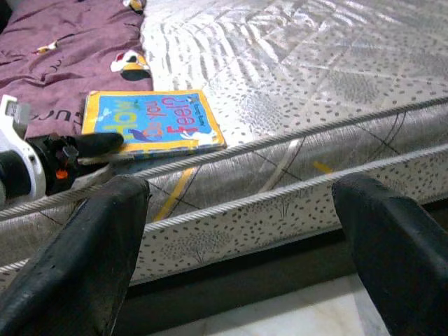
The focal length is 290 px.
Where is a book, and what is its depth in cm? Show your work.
Pixel: (159, 124)
Edge pixels: (82, 125), (217, 124)
Apparent size = sqrt((217 - 82)**2 + (125 - 124)**2) = 135 px
Physical size ~ 19.0 cm
Depth = focal length * physical size / apparent size = 290 * 19.0 / 135 = 40.8 cm
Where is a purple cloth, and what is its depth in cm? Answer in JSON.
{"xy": [92, 31], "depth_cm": 77.4}
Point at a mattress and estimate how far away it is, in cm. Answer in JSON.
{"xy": [324, 90], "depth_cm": 44.2}
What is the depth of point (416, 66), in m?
0.45
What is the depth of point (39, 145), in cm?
27.8
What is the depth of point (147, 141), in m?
0.38
